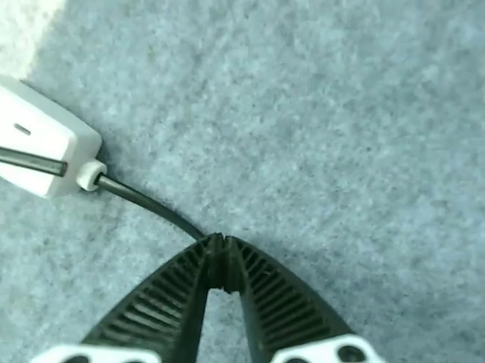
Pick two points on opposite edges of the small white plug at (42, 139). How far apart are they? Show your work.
Actual size ≈ 3.3 cm
Edges: (16, 184), (62, 108)
Size in pixels = √((62 − 16)² + (184 − 108)²) = 89 px
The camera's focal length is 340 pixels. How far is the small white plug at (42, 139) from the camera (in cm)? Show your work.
Distance from the camera = focal length × actual size ÷ size in pixels = 340 × 3.3 ÷ 89 = 12.6 cm
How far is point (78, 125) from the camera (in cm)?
12.7
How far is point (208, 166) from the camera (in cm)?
12.9
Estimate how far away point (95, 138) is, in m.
0.131
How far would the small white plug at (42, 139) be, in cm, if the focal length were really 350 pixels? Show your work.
Distance from the camera = focal length × actual size ÷ size in pixels = 350 × 3.3 ÷ 89 = 13.0 cm
